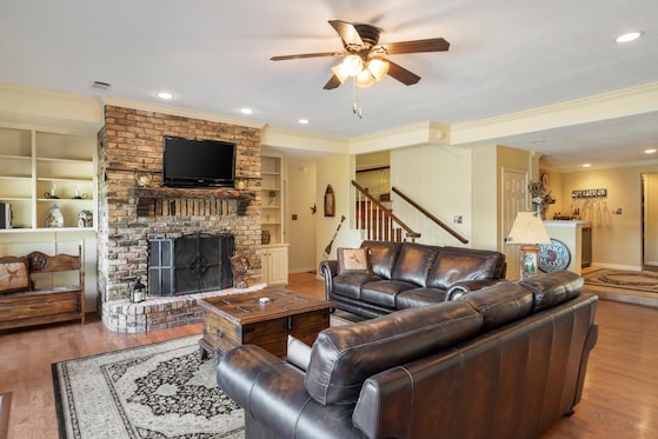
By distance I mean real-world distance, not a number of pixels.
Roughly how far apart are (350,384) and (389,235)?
5219 mm

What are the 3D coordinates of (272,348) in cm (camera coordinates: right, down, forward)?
(-46, 105, 308)

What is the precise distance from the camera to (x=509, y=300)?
75.1 inches

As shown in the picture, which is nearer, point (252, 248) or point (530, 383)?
point (530, 383)

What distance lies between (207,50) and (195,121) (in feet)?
6.84

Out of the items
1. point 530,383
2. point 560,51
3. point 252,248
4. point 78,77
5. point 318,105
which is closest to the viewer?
point 530,383

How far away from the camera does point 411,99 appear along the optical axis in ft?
14.2

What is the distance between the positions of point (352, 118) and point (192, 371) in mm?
3700

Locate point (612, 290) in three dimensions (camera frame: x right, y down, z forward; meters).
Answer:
(4.53, 1.13, 5.96)

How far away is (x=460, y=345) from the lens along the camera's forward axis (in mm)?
1554

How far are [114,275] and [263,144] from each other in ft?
8.99

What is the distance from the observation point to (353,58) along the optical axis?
8.75 ft

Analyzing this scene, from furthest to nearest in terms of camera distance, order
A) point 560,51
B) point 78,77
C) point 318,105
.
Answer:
point 318,105
point 78,77
point 560,51

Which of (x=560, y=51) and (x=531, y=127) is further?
(x=531, y=127)

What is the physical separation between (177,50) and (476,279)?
3509 millimetres

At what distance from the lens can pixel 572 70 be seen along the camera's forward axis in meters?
3.37

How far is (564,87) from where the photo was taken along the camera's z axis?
3856 millimetres

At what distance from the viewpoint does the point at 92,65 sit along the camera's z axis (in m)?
3.34

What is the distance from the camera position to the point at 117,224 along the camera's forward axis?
14.6 ft

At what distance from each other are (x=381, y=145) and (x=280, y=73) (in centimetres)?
301

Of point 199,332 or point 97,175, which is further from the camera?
point 97,175

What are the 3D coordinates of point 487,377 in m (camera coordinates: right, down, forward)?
(0.68, 0.68, 1.61)

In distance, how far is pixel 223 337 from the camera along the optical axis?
123 inches
